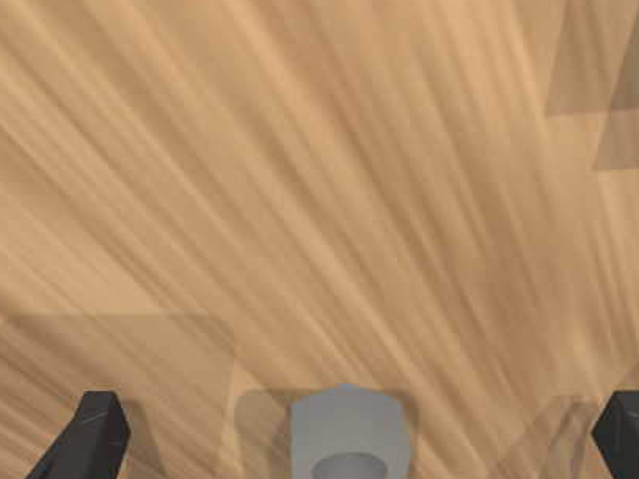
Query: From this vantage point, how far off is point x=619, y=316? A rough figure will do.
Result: approximately 4 in
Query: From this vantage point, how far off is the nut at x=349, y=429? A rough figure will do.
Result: approximately 4 in
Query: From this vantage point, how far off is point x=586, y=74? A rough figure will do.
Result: approximately 3 in
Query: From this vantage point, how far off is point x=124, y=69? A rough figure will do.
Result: approximately 3 in
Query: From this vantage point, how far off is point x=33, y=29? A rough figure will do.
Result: approximately 3 in
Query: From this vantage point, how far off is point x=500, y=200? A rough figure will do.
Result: approximately 3 in
